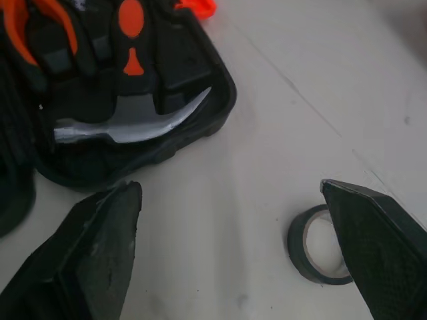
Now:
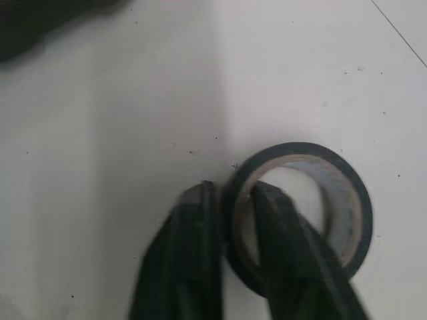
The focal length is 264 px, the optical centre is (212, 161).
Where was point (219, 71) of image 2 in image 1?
[265, 164]
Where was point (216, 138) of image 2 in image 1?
[267, 199]
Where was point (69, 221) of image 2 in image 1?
[193, 244]
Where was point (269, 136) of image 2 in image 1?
[294, 197]
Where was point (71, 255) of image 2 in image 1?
[195, 264]
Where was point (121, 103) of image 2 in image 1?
[217, 179]
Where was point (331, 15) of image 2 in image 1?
[318, 135]
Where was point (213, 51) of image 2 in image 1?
[261, 153]
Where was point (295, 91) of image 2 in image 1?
[304, 174]
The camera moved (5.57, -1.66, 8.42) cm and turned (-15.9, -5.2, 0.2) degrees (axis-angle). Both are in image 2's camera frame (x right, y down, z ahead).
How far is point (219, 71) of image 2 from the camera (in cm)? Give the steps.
Match in image 1: (265, 164)
Lens distortion: small
With the camera's turn undone = (265, 164) rotated by (15.9, 5.2, -0.2) degrees = (293, 88)
Shift in x = 293 − 219 = 74 px
Pixels from centre = 293 − 212 = 81 px
Depth = (focal length × move right − pixels from centre × move ahead) ÷ shift = (264 × 5.57 − 81 × 8.42) ÷ 74 = (1470.48 − 682.02) ÷ 74 = 788.46 ÷ 74 = 10.7 cm
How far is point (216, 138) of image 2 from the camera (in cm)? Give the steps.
Match in image 1: (267, 199)
Lens distortion: small
With the camera's turn undone = (267, 199) rotated by (15.9, 5.2, -0.2) degrees = (293, 125)
Shift in x = 293 − 216 = 77 px
Pixels from centre = 293 − 212 = 81 px
Depth = (focal length × move right − pixels from centre × move ahead) ÷ shift = (264 × 5.57 − 81 × 8.42) ÷ 77 = (1470.48 − 682.02) ÷ 77 = 788.46 ÷ 77 = 10.2 cm
